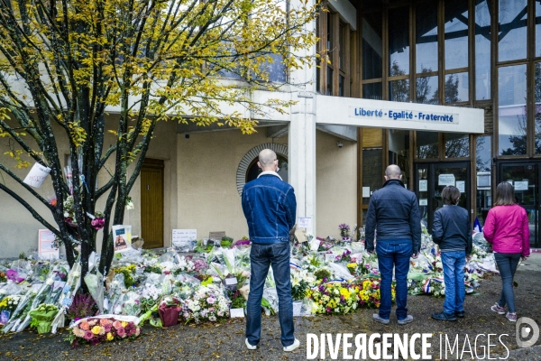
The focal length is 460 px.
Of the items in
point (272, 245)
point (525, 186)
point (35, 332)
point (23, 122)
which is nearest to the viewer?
point (272, 245)

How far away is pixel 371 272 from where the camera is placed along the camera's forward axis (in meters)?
6.32

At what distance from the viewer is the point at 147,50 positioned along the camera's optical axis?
5.00 meters

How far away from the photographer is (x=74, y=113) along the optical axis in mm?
5230

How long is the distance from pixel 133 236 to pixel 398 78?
25.5 ft

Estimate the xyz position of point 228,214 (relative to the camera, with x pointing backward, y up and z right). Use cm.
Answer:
(-1098, -81, -101)

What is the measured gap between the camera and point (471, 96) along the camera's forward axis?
36.9 ft

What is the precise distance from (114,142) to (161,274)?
479 cm

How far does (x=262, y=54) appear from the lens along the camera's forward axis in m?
5.42

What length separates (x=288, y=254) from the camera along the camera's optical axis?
379 centimetres

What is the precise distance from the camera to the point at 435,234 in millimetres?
4742

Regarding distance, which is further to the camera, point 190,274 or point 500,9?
point 500,9

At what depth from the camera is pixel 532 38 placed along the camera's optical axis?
35.3ft

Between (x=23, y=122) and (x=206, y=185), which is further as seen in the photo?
(x=206, y=185)

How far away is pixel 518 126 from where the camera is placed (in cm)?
1083

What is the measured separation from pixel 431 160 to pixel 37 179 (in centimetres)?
922

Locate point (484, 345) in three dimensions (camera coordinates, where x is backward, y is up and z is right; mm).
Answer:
(-4008, -1441, 1875)

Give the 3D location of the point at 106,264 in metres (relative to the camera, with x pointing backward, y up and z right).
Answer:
(-5.29, -0.97, -1.89)

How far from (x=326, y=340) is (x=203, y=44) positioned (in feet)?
11.1

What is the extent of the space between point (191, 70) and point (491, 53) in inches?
354

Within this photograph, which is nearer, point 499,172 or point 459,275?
point 459,275

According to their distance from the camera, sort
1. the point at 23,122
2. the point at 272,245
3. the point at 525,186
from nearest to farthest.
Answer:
1. the point at 272,245
2. the point at 23,122
3. the point at 525,186

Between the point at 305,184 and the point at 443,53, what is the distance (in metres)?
5.61
